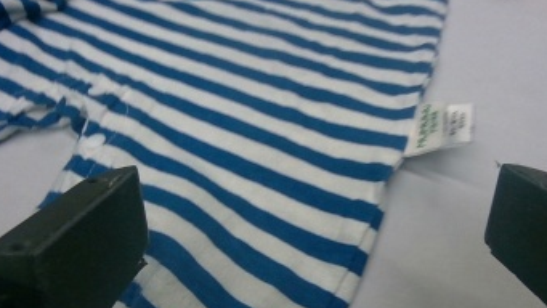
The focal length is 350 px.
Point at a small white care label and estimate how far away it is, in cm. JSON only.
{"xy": [443, 124], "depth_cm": 14.7}
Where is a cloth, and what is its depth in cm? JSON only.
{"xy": [243, 92], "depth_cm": 18.0}
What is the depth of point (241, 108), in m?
0.173
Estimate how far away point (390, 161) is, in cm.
14.3
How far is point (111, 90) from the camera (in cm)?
18.1
